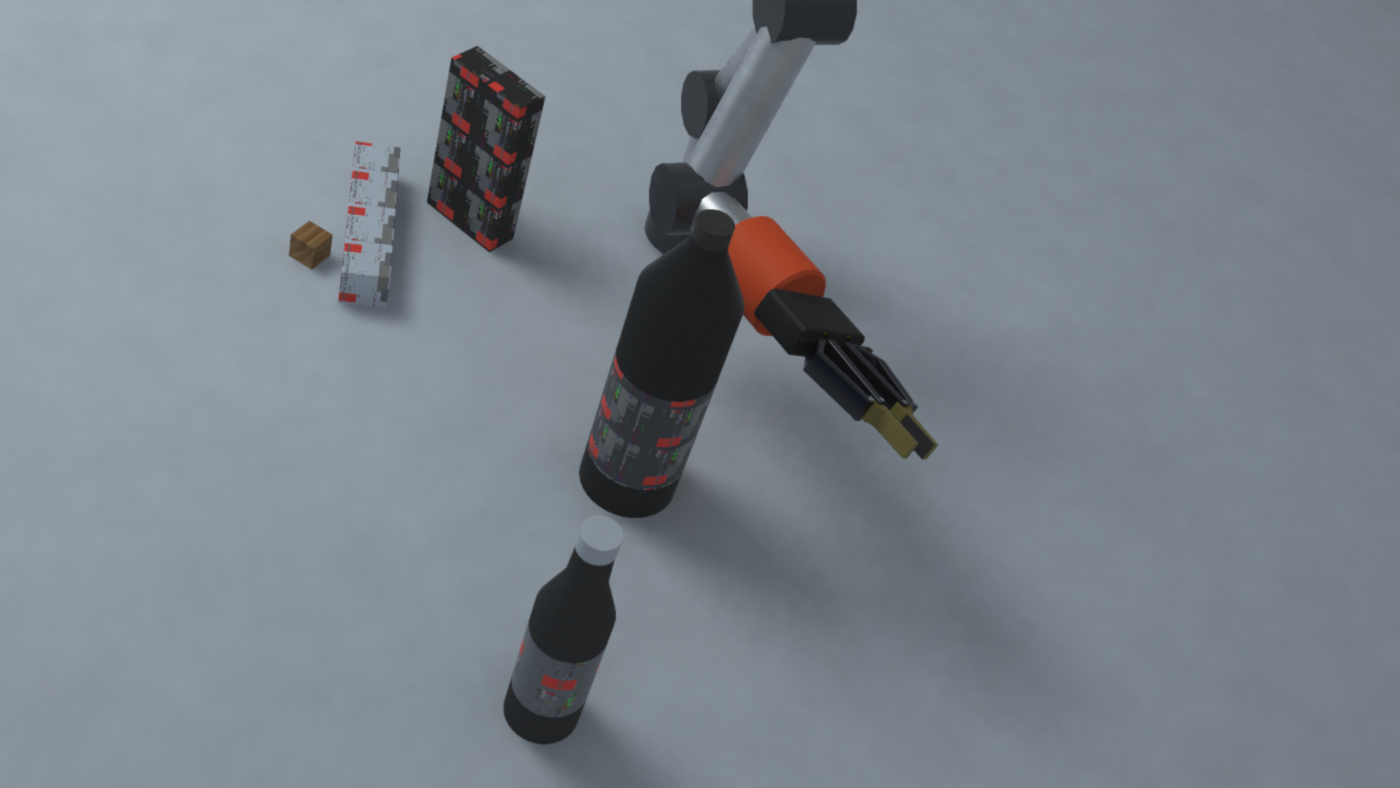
what depth is the spot at <753, 204> at
Give it in cm. Number only.

174

How far does the spot at <973, 132> lie from the point of view of this shot? Give it in cm. Number only.

194

Camera-to-box @ <370, 225> range? Give it in cm. Number only.

151

i need the depth for the spot at <847, 367>
Give it in cm. Number only.

130

For this image, determine the depth of the block @ <310, 245>. Give it in cm. Number only.

149

Has the spot at <613, 504> got more than 100 cm of space between it and the camera?

yes

